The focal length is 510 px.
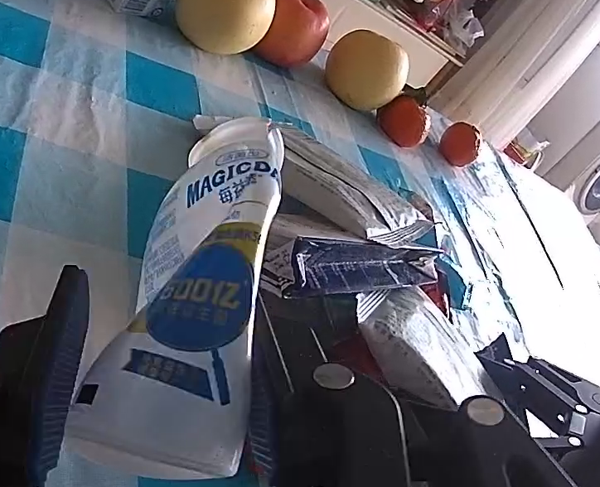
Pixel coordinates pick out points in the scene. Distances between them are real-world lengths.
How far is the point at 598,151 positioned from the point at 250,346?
8.841 feet

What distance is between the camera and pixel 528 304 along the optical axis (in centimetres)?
50.9

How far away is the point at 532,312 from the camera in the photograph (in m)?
0.503

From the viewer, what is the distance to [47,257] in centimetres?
19.2

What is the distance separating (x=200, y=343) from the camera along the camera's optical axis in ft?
0.315

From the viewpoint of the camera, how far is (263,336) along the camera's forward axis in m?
0.097

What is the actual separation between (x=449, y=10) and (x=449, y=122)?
1245mm

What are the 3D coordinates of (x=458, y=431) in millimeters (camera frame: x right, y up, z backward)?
(27, -31, -78)

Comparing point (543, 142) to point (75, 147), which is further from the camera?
point (543, 142)

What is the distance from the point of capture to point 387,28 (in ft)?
5.408

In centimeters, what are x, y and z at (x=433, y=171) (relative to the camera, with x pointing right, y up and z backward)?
(14.6, 7.1, -53.6)

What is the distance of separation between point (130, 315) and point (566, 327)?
53.8 centimetres

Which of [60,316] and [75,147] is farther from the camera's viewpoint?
[75,147]

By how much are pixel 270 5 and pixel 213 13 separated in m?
0.051

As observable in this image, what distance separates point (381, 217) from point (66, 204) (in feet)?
0.538

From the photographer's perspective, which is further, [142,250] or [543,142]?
[543,142]

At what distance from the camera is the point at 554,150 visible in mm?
2383

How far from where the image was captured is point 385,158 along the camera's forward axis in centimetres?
47.4

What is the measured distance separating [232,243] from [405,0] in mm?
1797

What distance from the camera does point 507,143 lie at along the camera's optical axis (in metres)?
2.146

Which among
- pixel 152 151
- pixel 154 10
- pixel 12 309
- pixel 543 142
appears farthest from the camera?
pixel 543 142

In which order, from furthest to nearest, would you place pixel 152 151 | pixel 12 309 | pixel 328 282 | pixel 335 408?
pixel 152 151, pixel 328 282, pixel 12 309, pixel 335 408

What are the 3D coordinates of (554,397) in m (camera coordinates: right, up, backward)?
(0.148, -0.090, -0.255)
